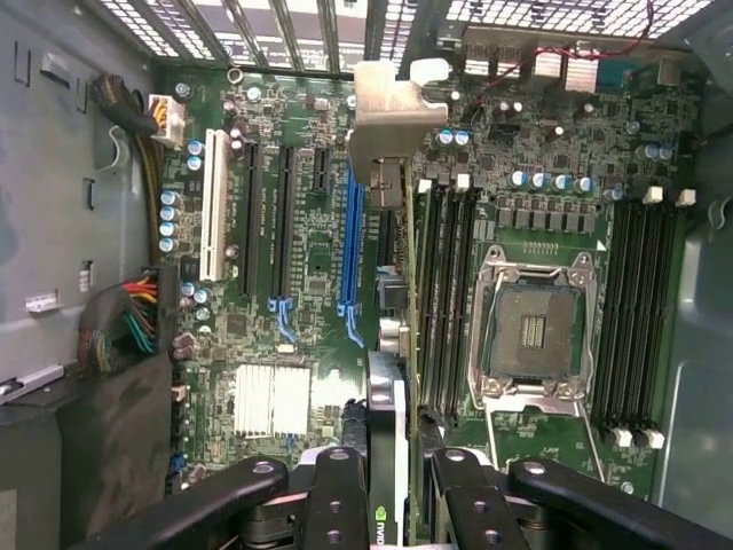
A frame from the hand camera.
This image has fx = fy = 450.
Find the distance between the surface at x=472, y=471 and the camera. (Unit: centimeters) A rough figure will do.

About 10cm

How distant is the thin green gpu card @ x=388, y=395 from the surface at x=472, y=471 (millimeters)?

About 41mm

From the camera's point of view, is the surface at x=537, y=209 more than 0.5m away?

Nope

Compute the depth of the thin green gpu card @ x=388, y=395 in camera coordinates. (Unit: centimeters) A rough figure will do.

About 14cm

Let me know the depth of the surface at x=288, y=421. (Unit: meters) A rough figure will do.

About 0.27m

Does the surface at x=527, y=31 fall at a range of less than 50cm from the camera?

Yep

